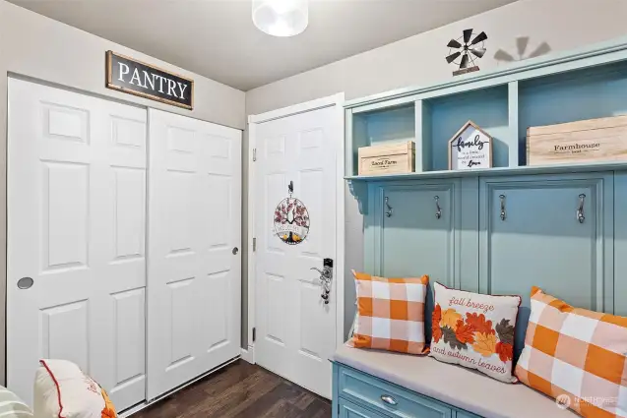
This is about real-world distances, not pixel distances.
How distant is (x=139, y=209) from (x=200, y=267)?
0.64 metres

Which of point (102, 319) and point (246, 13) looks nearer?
point (246, 13)

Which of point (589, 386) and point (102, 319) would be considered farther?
point (102, 319)

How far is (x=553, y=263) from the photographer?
1496 millimetres

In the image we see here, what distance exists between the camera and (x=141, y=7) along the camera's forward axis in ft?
5.49

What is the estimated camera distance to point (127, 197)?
2129 millimetres

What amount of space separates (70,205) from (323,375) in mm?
1965

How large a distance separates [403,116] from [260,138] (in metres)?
1.28

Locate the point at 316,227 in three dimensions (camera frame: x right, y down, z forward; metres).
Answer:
(0.02, 0.14, 2.38)

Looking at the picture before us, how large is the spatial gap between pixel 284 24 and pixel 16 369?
2.15m

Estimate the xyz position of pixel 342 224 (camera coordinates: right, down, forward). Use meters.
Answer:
(0.20, 0.11, 2.22)

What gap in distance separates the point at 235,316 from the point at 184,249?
2.61ft

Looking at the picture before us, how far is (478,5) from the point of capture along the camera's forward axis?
1.65 meters

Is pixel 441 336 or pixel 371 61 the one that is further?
pixel 371 61

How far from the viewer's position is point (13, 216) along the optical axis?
5.46 feet

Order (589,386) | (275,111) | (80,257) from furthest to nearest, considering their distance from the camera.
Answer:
1. (275,111)
2. (80,257)
3. (589,386)

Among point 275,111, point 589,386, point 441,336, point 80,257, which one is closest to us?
point 589,386

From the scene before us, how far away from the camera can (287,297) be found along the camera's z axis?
8.39ft

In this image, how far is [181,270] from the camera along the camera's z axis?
2.42 meters

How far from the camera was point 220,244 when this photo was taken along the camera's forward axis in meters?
2.70

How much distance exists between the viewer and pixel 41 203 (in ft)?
5.78

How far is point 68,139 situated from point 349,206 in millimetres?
1722

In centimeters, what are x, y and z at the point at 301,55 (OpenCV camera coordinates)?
(-8, -104, 219)
